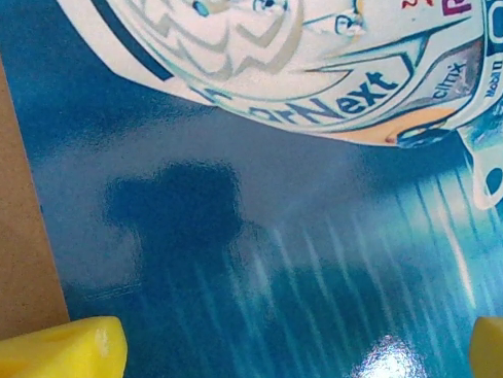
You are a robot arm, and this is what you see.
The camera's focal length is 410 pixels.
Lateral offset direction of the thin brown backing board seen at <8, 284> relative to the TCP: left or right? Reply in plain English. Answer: Measured against the claw, the thin brown backing board seen at <8, 284> lies left.
